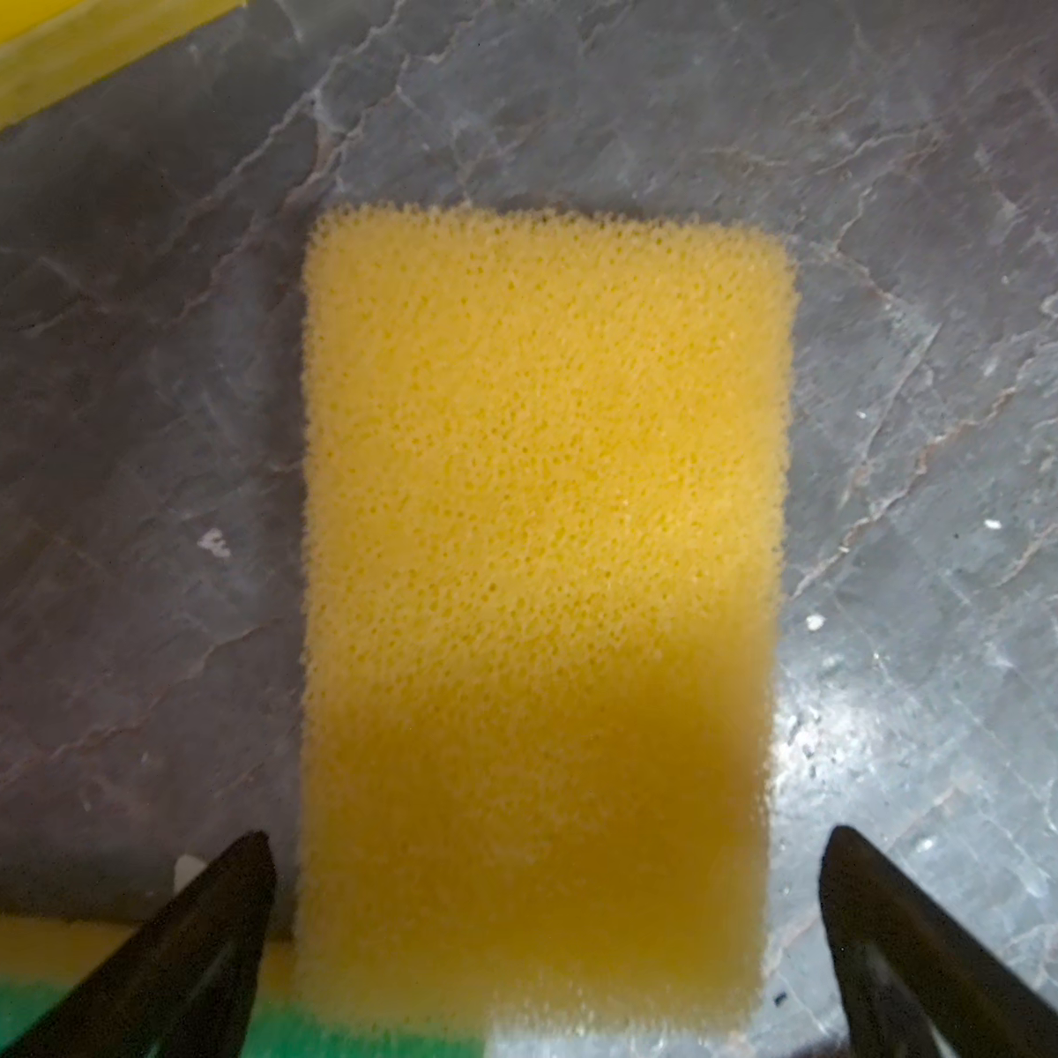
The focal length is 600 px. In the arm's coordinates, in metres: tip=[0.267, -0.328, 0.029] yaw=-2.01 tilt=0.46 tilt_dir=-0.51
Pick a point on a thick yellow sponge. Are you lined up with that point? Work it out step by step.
Thick yellow sponge: pixel (608, 916)
Spot straight below the gripper: (547, 861)
Gap right in the image: about 0.009 m
Gap up in the image: about -0.003 m
Image right, in the arm's axes = (cos(yaw), sin(yaw)) = (cos(-2.01), sin(-2.01)) = (-0.425, -0.905)
Image up, in the arm's axes = (-sin(yaw), cos(yaw)) = (0.905, -0.425)
Move = gap right * image right + gap up * image up = 0.009 * (-0.425, -0.905) + (-0.003) * (0.905, -0.425) = (-0.007, -0.007) m
New position = tip + move = (0.267, -0.328) + (-0.007, -0.007) = (0.260, -0.335) m
Length of the move = sqrt((-0.007)^2 + (-0.007)^2) = 0.010 m
Lined up (within 0.02 m)? 0.010 < 0.02, so yes
